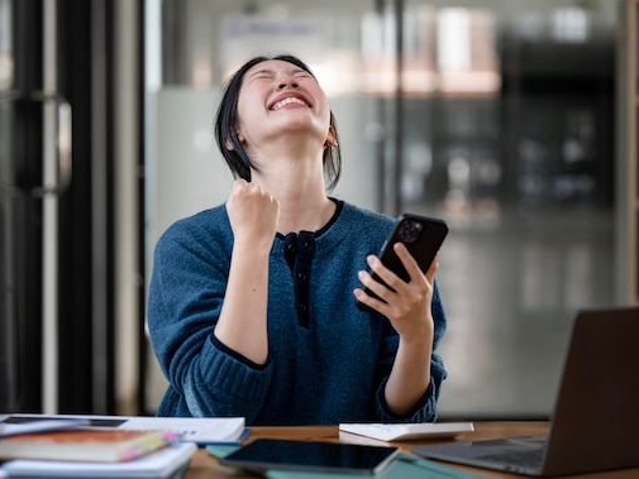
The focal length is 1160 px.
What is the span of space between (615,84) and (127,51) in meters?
2.25

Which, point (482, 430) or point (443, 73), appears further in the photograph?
point (443, 73)

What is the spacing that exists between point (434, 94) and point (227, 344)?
3.76m

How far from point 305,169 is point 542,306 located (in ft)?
11.9

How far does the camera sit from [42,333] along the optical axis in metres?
4.29

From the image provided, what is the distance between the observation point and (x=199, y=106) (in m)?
5.07

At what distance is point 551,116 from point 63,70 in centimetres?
228

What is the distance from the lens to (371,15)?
534cm

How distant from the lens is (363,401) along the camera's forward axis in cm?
197

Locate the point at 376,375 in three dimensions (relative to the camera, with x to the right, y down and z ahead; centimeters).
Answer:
(10, 24, 201)

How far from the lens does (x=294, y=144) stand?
201 cm

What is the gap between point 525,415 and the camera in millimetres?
5417

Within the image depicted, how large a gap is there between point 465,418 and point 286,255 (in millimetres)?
3417

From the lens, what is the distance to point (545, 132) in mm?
5453

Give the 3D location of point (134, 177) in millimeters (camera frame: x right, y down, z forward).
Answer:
(-814, -273, 5115)

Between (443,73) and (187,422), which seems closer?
(187,422)

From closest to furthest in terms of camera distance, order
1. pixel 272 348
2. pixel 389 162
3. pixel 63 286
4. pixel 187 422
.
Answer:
pixel 187 422, pixel 272 348, pixel 63 286, pixel 389 162

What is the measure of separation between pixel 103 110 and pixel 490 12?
6.06 feet

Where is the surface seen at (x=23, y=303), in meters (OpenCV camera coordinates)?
(-1.02, 0.22, 4.00)

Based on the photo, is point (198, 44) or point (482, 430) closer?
point (482, 430)

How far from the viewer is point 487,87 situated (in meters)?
5.42

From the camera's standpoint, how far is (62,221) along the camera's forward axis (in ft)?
14.9

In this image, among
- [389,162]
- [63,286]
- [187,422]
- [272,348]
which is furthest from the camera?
[389,162]
